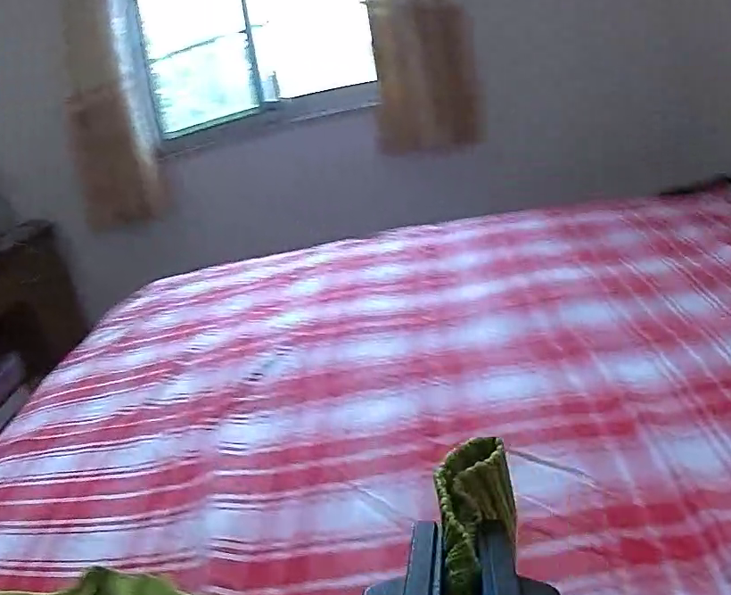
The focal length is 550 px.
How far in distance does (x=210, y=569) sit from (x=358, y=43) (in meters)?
1.986

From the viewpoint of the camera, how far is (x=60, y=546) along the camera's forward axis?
0.523 meters

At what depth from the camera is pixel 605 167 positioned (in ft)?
6.321

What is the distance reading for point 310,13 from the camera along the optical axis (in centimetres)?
196.5

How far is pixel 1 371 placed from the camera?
1.802 meters

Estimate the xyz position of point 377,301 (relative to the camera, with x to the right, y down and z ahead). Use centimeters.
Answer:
(2.1, 0.8, 96.4)

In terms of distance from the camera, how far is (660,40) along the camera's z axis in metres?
1.707

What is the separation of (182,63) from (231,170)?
0.539 metres

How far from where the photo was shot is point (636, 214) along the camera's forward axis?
117.0cm

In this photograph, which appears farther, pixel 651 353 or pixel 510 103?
pixel 510 103

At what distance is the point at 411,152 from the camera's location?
2017 millimetres

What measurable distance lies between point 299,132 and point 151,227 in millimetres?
744

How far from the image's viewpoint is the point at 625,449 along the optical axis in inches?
18.78

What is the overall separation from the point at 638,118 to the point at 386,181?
3.289ft

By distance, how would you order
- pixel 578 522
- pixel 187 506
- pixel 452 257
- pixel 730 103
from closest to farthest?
pixel 578 522, pixel 187 506, pixel 452 257, pixel 730 103

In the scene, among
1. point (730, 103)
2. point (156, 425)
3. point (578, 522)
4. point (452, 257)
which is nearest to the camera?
point (578, 522)

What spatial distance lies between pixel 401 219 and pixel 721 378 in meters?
1.652

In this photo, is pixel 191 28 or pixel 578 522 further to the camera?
pixel 191 28

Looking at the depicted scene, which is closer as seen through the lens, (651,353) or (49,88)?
(651,353)

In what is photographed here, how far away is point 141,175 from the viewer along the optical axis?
80.52 inches

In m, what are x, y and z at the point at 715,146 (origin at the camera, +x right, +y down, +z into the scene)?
(1.337, -0.663, 1.793)

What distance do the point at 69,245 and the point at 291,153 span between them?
1.120 meters

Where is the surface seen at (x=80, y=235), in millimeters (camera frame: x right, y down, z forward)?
(-1296, -324, 2241)
